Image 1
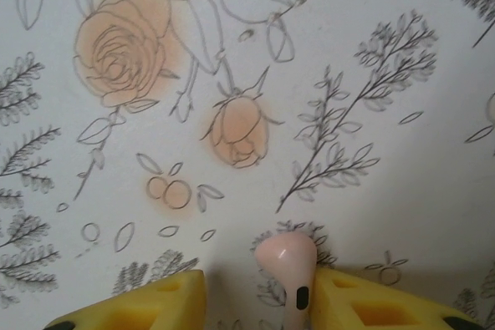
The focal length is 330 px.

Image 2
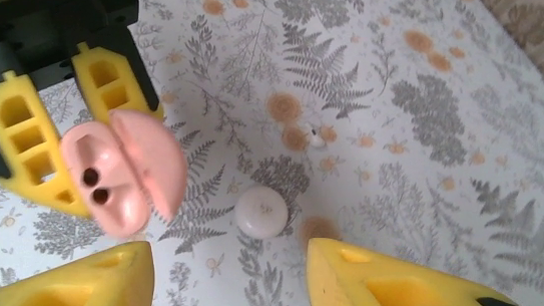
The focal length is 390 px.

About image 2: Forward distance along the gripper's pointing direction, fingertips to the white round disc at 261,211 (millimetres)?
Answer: 211 mm
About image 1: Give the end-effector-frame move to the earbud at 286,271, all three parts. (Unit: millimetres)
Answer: Right 8 mm, up 9 mm, back 4 mm
